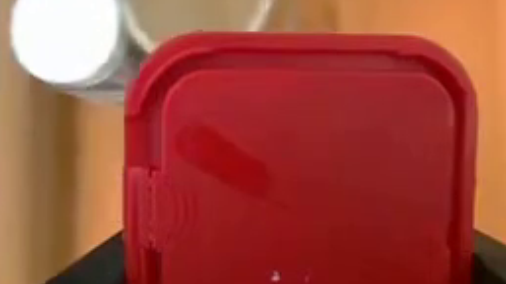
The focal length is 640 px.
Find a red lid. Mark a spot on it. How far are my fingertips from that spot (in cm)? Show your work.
Where the fingertips would meet: pixel (297, 252), depth ~ 11.0 cm
Red lid: pixel (302, 133), depth ~ 8.5 cm
Forward = object depth - fingertip depth = 8.5 - 11.0 = -2.5 cm
Right of the fingertips ~ -0.2 cm
Down from the fingertips ~ -2.0 cm
Distance = sqrt(forward**2 + right**2 + down**2) = sqrt((-2.5)**2 + (-0.2)**2 + (-2.0)**2) = 3.2 cm
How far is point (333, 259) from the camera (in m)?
0.087
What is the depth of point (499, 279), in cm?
8.2
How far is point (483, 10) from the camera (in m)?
0.312
